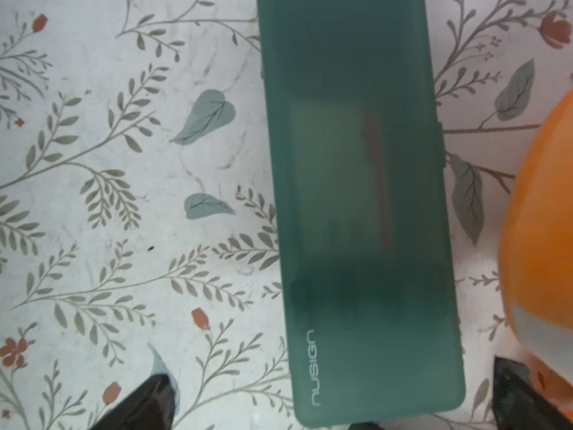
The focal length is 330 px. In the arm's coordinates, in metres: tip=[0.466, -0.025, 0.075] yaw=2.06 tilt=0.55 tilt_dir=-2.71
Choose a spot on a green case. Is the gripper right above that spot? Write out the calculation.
Green case: at (375, 359)
Spot straight below the gripper: (332, 351)
Offset right in the image ≈ 0.017 m
Offset up in the image ≈ -0.004 m
Image right, in the arm's axes = (cos(yaw), sin(yaw)) = (cos(2.06), sin(2.06)) = (-0.470, 0.883)
Image up, in the arm's axes = (-sin(yaw), cos(yaw)) = (-0.883, -0.470)
Move = offset right × image right + offset up × image up = 0.017 × (-0.470, 0.883) + (-0.004) × (-0.883, -0.470) = (-0.004, 0.017) m
Goal = tip + move = (0.466, -0.025) + (-0.004, 0.017) = (0.462, -0.008) m
Length of the move = √((-0.004)² + 0.017²) = 0.017 m
Lined up (within 0.02 m)? 0.017 < 0.02, so yes
